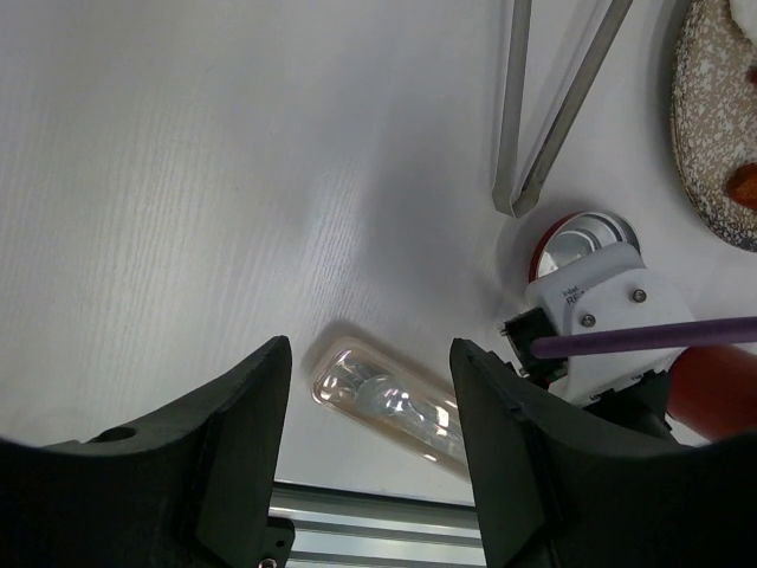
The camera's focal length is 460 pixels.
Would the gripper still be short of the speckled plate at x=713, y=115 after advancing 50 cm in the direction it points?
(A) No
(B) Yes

(A) No

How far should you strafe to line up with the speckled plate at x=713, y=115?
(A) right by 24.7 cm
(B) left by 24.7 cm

(A) right by 24.7 cm

